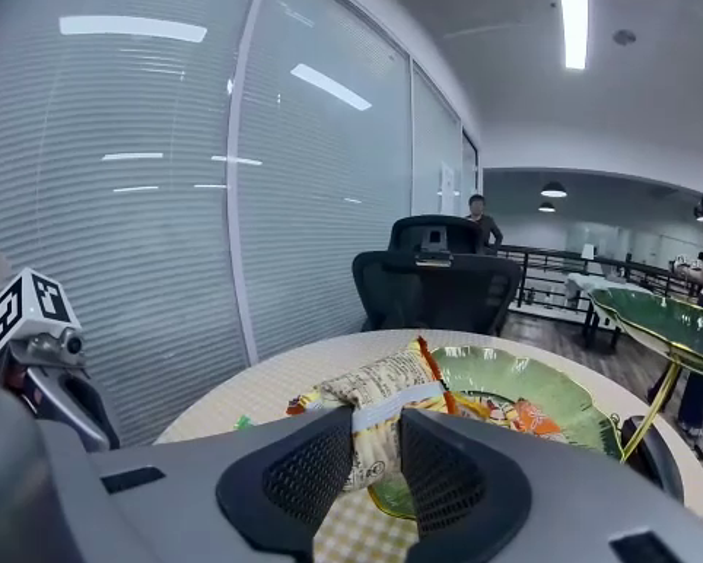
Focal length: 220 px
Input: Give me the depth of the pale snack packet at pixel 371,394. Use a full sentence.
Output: The camera is separated from the pale snack packet at pixel 371,394 by 11 cm.
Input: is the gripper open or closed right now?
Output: it's partly open, with its fingers closed around a packet.
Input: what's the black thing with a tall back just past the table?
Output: it's an office chair.
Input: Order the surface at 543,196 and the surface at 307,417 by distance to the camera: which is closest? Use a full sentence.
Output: Comparing the surface at 543,196 with the surface at 307,417, the nearer to the camera is the surface at 307,417.
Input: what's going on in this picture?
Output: a gripper is holding a snack packet over a round table with a green leaf-like plate on it, in an office-like room with a black chair and a person in the background.
